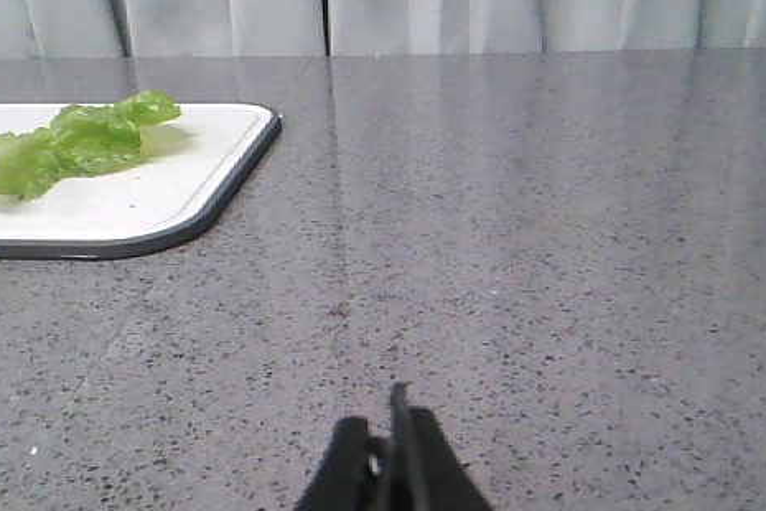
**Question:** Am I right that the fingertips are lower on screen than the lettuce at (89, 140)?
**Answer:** yes

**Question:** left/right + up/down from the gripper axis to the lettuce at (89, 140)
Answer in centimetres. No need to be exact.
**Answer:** left 17, down 3

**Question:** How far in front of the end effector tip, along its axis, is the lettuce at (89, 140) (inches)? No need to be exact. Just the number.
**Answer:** 14

